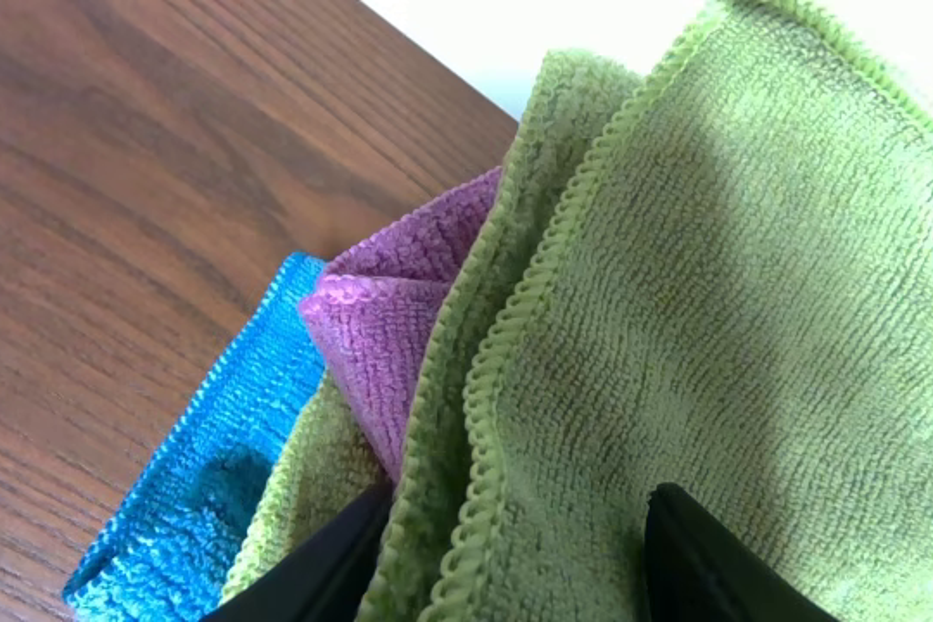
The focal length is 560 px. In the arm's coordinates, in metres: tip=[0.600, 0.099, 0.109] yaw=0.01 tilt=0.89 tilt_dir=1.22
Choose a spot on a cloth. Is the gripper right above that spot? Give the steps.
Cloth: at (154, 567)
Going straight down, the gripper lands at: (384, 514)
Error right in the image: about -0.058 m
Error up in the image: about -0.012 m
Image right, in the arm's axes = (cos(yaw), sin(yaw)) = (cos(0.01), sin(0.01)) = (1.000, 0.010)
Image up, in the arm's axes = (-sin(yaw), cos(yaw)) = (-0.010, 1.000)
Move = error right * image right + error up * image up = -0.058 * (1.000, 0.010) + (-0.012) * (-0.010, 1.000) = (-0.058, -0.013) m
Goal = tip + move = (0.600, 0.099) + (-0.058, -0.013) = (0.542, 0.086) m
Length of the move = sqrt((-0.058)^2 + (-0.013)^2) = 0.059 m
Lined up (within 0.02 m)? 0.059 >= 0.02, so no
